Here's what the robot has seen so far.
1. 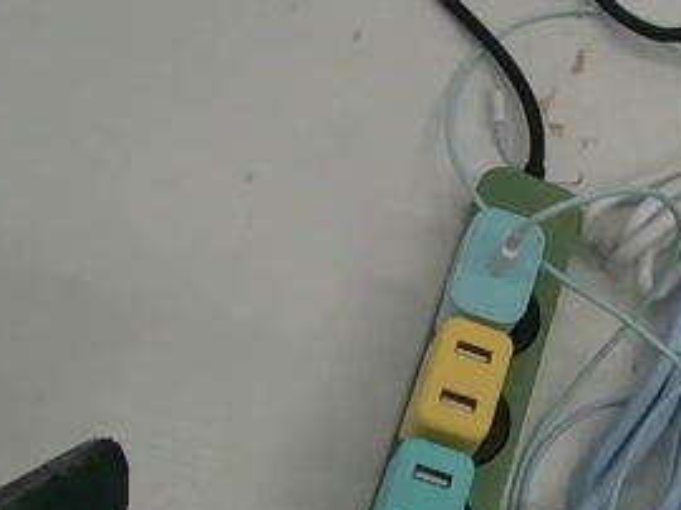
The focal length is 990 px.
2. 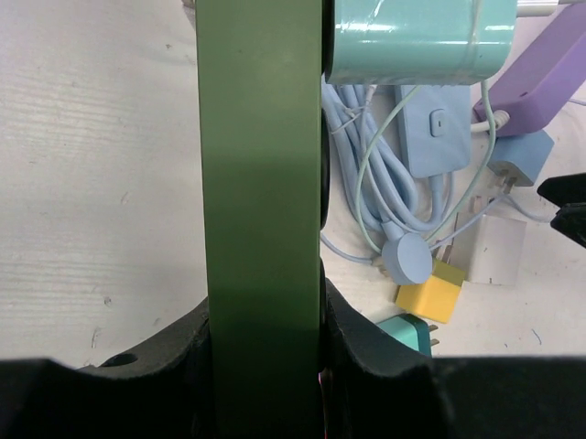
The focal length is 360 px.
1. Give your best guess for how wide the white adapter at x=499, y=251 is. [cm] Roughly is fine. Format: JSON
{"estimate_cm": 6}
